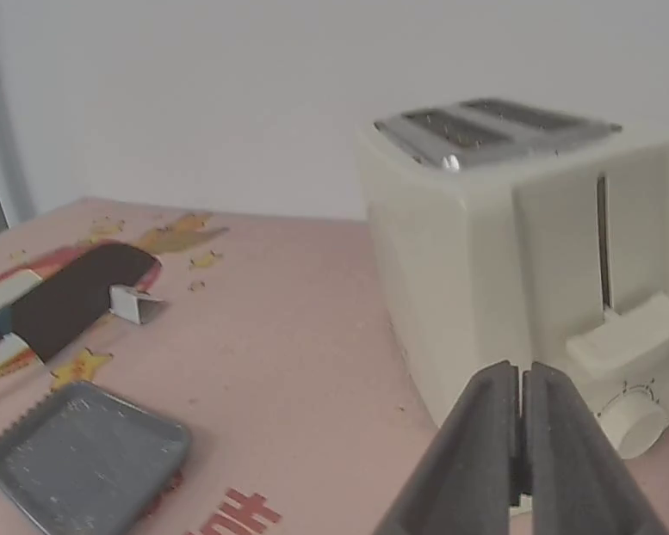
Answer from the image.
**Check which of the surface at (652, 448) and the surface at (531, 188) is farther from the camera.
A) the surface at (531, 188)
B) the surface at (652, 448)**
B)

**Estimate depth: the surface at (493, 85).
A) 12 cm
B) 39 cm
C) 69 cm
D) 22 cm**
B)

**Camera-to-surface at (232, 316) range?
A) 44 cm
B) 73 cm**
A)

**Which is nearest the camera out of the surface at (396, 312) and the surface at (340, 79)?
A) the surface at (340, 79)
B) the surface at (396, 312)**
B)

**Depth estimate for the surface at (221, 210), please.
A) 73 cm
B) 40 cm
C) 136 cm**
A)

